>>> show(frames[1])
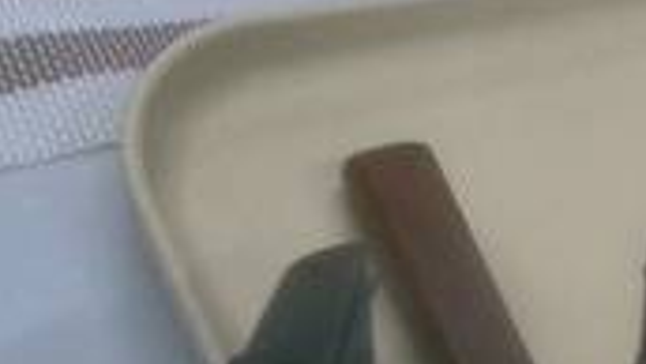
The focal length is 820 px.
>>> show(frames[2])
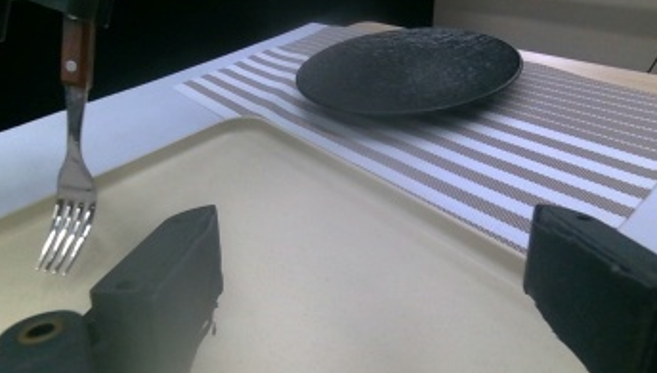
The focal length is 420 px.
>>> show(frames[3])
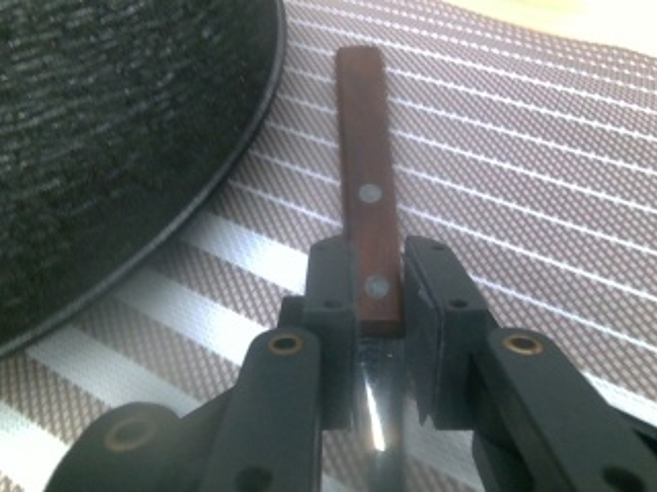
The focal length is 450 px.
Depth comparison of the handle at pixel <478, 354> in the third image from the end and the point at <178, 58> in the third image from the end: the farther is the point at <178, 58> in the third image from the end.
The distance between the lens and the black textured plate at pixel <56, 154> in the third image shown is 13.8 cm.
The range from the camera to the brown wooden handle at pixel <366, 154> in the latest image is 11.7 cm.
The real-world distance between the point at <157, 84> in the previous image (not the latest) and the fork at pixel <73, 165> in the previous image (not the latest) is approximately 27.7 cm.
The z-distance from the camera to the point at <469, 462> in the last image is 9.0 cm.
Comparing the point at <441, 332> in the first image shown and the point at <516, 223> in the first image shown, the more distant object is the point at <516, 223> in the first image shown.
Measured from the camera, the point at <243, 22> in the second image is 82.6 cm away.
